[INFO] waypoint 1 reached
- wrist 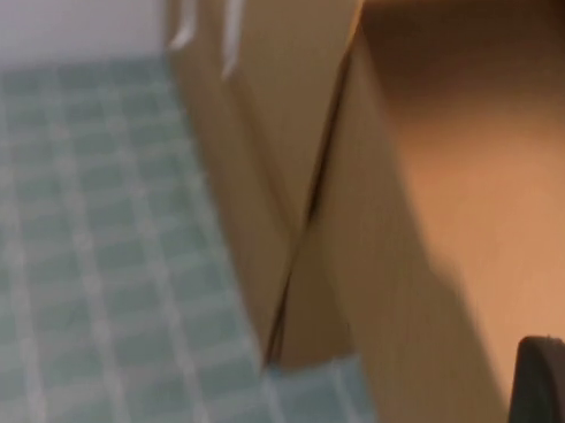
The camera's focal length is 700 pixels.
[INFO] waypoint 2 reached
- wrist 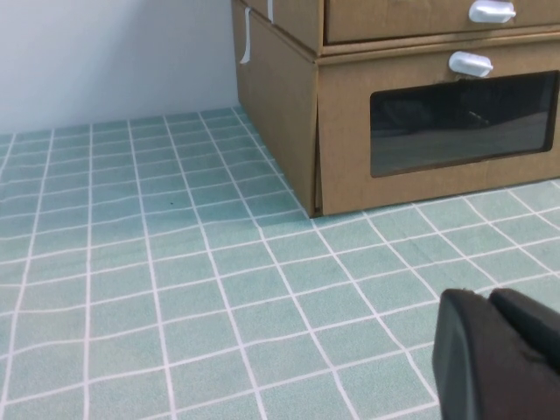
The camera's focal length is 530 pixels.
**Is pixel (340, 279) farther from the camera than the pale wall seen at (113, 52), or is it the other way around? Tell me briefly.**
The pale wall seen at (113, 52), by depth.

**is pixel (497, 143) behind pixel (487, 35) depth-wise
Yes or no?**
Yes.

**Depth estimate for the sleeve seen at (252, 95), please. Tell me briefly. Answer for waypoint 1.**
41.1 cm.

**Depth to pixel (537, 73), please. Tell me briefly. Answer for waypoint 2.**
Roughly 46.0 cm from the viewpoint.

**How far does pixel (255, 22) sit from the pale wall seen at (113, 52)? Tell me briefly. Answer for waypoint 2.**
roughly 21.3 cm

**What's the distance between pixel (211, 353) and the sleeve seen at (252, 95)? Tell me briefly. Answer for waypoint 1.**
18.3 cm or so.

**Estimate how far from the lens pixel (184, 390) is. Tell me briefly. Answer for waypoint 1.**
The camera is 46.1 cm from pixel (184, 390).

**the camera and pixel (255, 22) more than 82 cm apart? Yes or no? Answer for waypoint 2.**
No.

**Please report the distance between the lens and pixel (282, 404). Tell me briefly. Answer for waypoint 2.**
30.3 cm from the camera.

